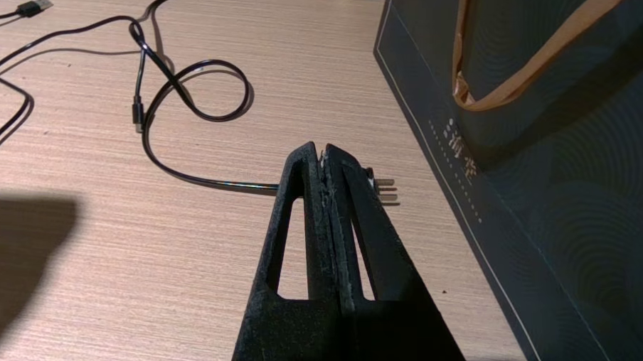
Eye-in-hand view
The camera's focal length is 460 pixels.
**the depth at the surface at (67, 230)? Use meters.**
0.306

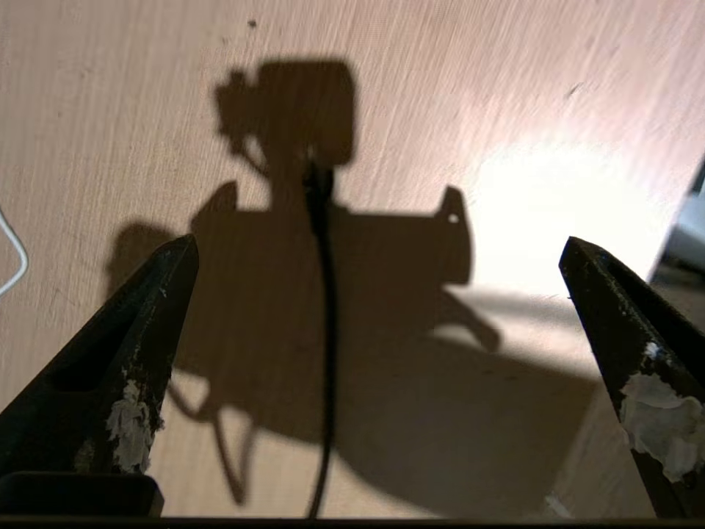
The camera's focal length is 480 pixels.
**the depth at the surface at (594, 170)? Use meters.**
0.225

